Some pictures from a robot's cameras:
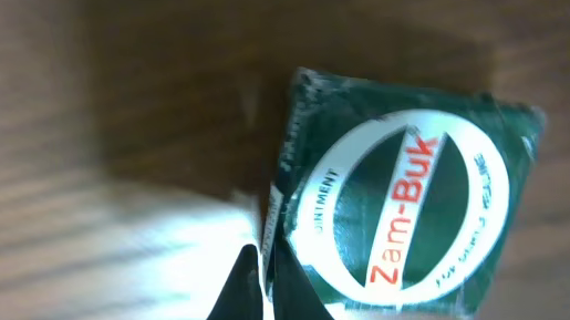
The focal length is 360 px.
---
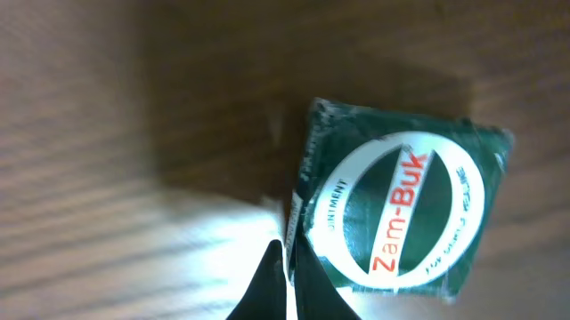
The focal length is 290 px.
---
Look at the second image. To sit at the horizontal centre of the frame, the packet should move left.
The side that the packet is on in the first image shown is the right.
